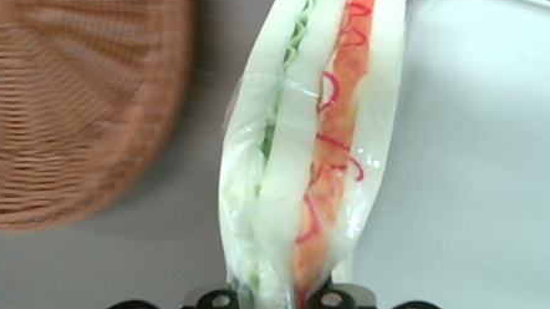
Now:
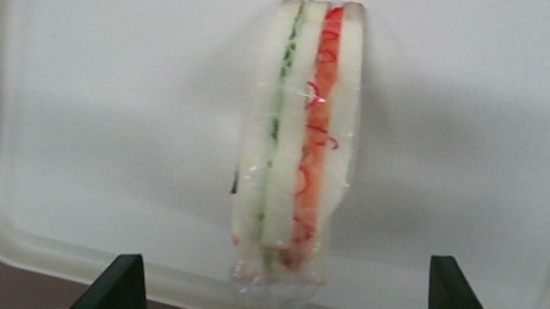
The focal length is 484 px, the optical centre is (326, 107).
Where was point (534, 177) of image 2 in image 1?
out of view
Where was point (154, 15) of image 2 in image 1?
[514, 139]
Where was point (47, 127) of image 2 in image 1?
[396, 227]
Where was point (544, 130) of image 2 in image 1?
out of view
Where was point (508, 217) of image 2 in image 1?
out of view
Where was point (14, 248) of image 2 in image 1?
out of view
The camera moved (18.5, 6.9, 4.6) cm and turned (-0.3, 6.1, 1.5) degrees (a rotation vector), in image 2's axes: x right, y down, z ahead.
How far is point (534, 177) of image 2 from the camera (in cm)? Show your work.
Same point in image 1: out of view, so can't triangulate
Estimated depth: about 29.3 cm
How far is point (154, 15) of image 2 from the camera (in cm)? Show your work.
Same point in image 1: (514, 139)
Lens distortion: small
Corrected for the turn = (514, 139) rotated by (0.3, -6.1, -1.5) degrees = (458, 131)
Parallax in x = 458 - 154 = 304 px
Pixels from centre = 458 - 326 = 132 px
Depth = (focal length * move right - pixels from centre * move ahead) / parallax = (484 * 18.5 - 132 * 4.6) / 304 = (8954 - 607.2) / 304 = 8346.8 / 304 = 27.5 cm
